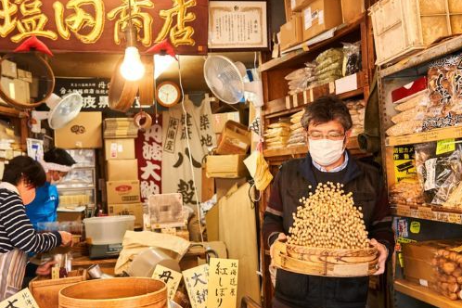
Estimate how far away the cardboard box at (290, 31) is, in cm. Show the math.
Edge pixels: (299, 12), (281, 51)
Actual span ≈ 33.9 cm
Apparent span = sqrt((299 - 281)^2 + (51 - 12)^2) = 43 px
Focal length ≈ 520 px
Depth = focal length * actual span / apparent span = 520 * 33.9 / 43 = 410.0 cm
